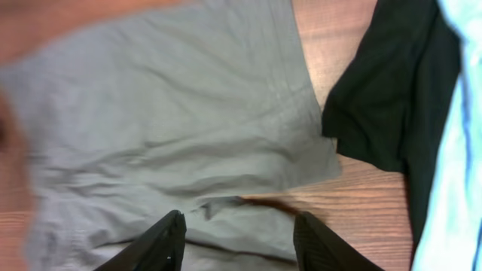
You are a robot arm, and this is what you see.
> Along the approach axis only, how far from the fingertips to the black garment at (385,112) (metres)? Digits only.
0.21
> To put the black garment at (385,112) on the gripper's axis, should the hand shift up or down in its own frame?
down
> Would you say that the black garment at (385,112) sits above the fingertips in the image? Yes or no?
yes
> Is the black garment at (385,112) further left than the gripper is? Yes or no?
no
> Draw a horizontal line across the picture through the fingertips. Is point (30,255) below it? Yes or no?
yes
